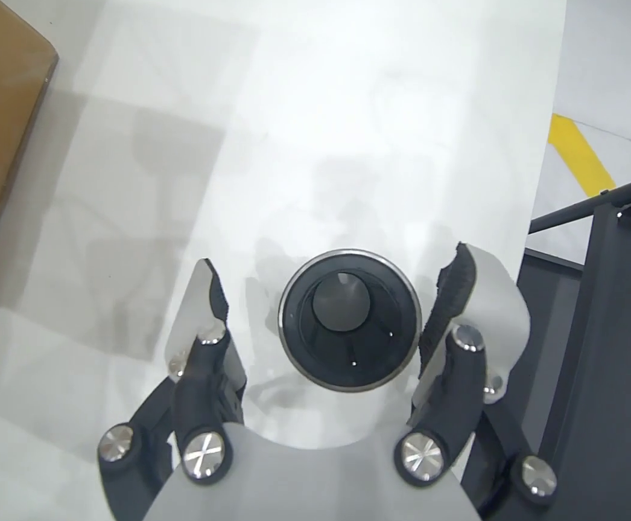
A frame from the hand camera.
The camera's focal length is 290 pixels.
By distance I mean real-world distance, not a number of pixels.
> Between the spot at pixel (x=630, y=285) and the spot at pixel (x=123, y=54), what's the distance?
0.619 m
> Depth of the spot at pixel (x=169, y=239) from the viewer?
0.177 m
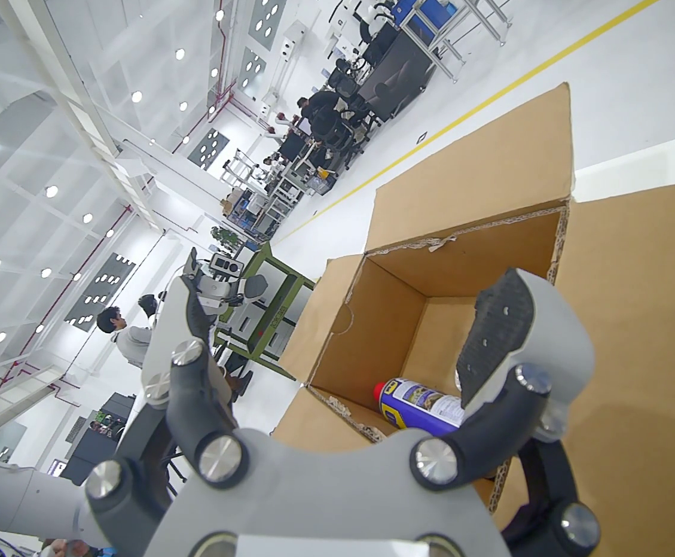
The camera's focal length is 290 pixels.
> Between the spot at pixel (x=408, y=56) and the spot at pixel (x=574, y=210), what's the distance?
4.173 m
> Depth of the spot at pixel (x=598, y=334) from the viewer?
0.154 m
